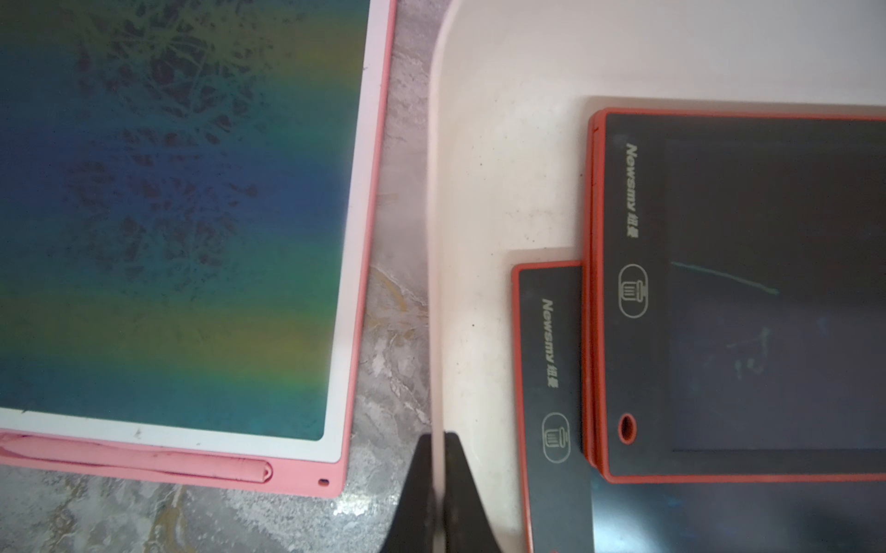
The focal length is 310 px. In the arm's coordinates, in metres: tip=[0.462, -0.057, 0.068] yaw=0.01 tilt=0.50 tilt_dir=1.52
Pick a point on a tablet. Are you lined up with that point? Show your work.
Tablet: at (736, 206)
Going straight down, the gripper lands at: (435, 390)
Error right in the image ≈ 0.131 m
Error up in the image ≈ 0.078 m
Image right, in the arm's axes = (cos(yaw), sin(yaw)) = (cos(0.01), sin(0.01)) = (1.000, 0.010)
Image up, in the arm's axes = (-sin(yaw), cos(yaw)) = (-0.010, 1.000)
Move = error right · image right + error up · image up = 0.131 · (1.000, 0.010) + 0.078 · (-0.010, 1.000) = (0.130, 0.079) m
Target = tip + move = (0.462, -0.057) + (0.130, 0.079) = (0.592, 0.022) m
Length of the move = √(0.130² + 0.079²) = 0.152 m
Lined up (within 0.02 m)? 0.152 ≥ 0.02, so no
